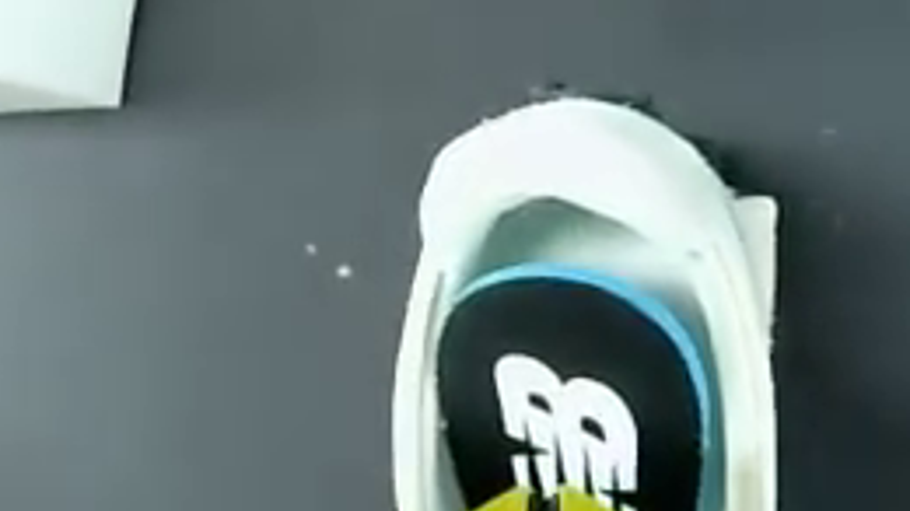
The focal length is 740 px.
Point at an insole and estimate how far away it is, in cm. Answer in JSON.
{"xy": [568, 379], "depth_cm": 13.5}
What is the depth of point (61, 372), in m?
0.272
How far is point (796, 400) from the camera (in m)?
0.213
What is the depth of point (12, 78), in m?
0.208
